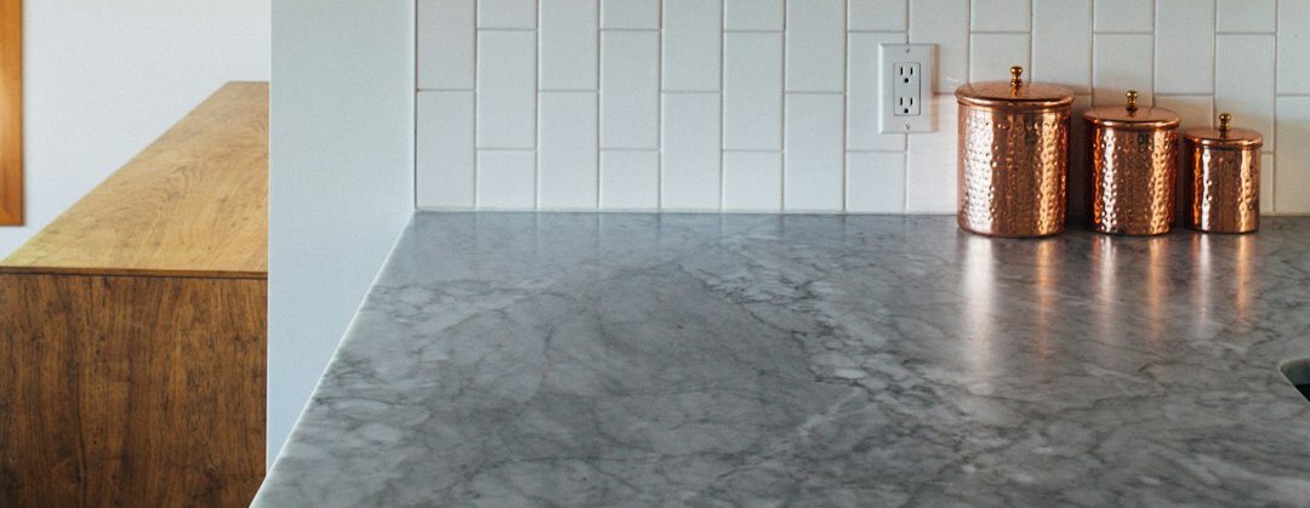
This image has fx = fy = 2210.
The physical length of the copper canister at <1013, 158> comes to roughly 0.2 meters.
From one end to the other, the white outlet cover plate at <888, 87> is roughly 0.1 meters.
